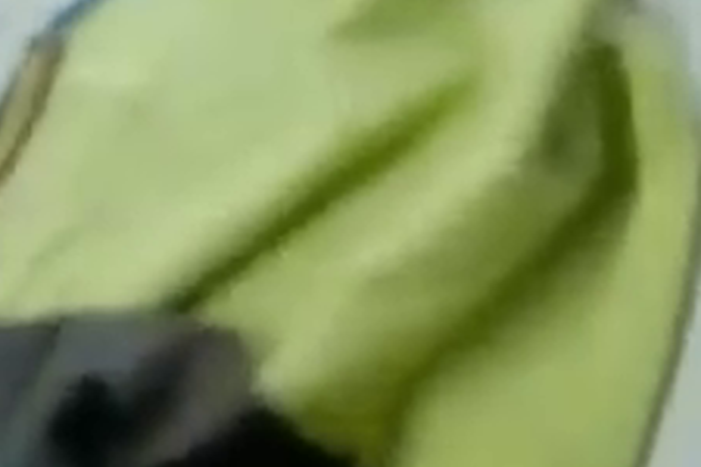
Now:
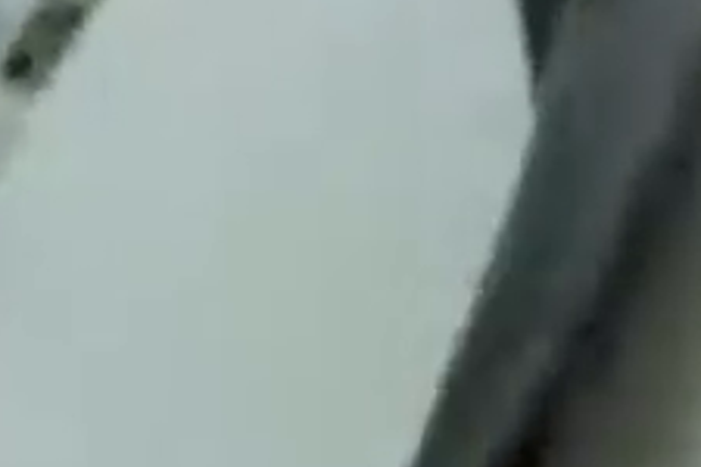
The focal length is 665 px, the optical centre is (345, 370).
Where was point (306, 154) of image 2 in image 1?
out of view
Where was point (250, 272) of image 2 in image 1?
out of view
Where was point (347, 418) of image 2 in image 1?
out of view
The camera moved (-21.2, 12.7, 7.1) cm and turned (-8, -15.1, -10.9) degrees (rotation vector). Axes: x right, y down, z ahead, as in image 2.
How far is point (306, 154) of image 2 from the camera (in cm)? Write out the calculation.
In image 1: out of view, so can't triangulate
Estimated depth ≈ 32.4 cm
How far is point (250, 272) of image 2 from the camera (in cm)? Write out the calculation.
In image 1: out of view, so can't triangulate
Estimated depth ≈ 32.1 cm
